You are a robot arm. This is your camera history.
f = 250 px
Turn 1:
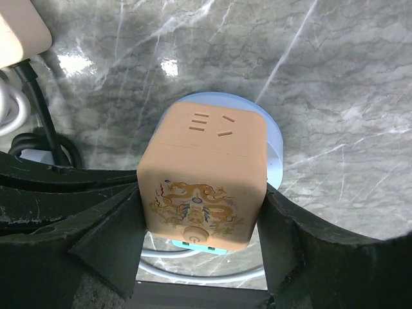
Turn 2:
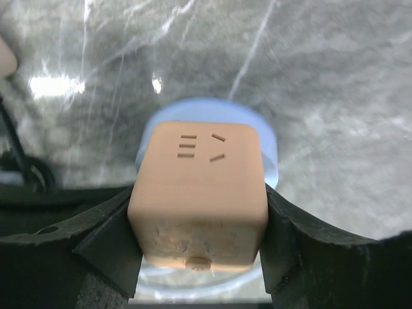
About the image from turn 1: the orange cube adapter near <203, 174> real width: 5.6 centimetres
